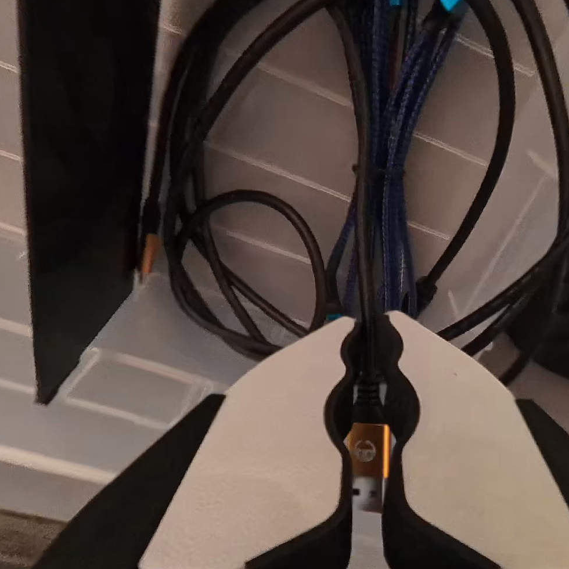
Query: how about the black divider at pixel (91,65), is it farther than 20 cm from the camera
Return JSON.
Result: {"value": false}
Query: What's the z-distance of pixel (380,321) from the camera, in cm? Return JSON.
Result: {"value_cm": 13.1}
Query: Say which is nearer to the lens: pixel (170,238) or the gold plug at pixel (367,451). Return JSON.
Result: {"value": "gold plug at pixel (367,451)"}
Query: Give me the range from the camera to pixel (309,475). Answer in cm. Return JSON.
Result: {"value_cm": 7.4}
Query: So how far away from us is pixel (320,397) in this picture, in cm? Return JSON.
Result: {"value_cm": 9.2}
